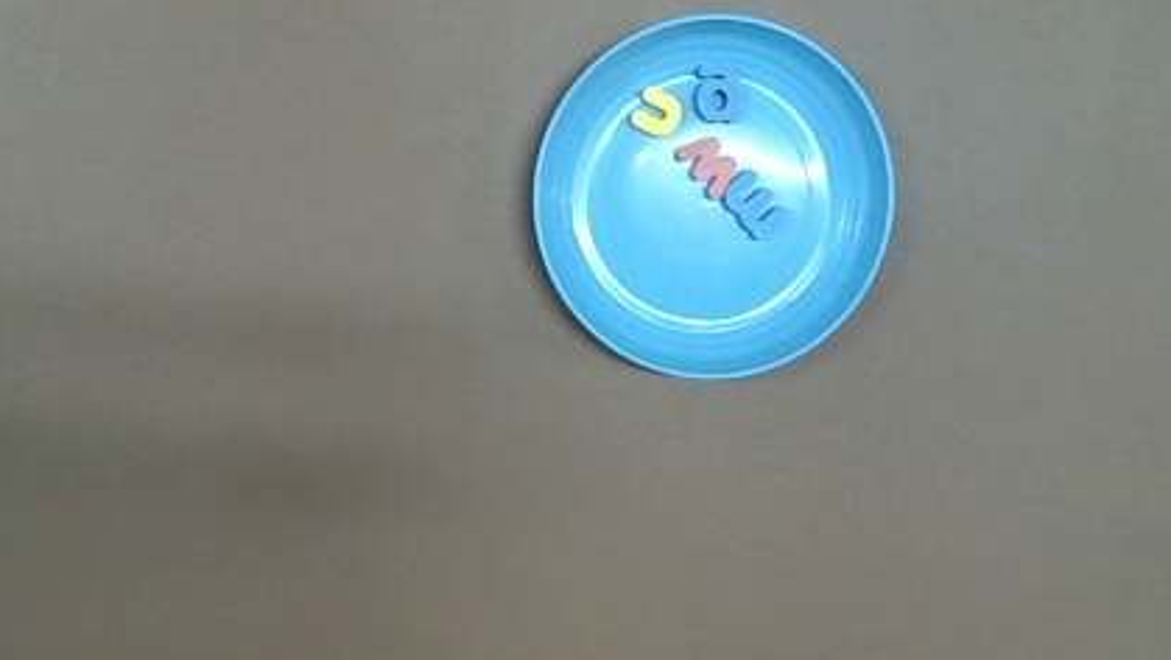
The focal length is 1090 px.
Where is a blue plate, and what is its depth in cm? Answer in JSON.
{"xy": [711, 171], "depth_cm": 60.7}
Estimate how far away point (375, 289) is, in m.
0.619
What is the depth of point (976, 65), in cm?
60.6
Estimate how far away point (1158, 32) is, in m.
0.604
